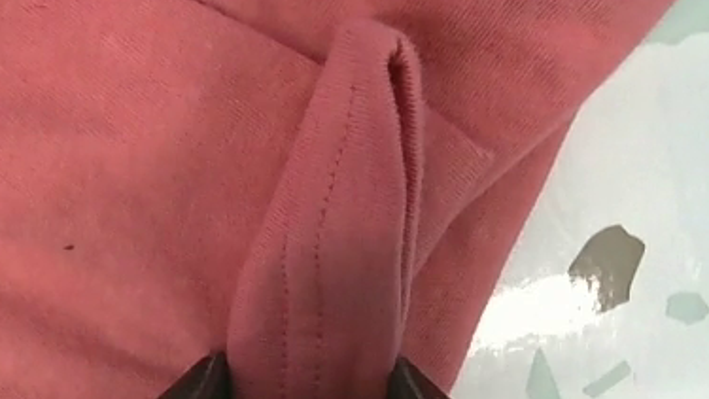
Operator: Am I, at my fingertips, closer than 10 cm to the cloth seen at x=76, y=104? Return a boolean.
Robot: True
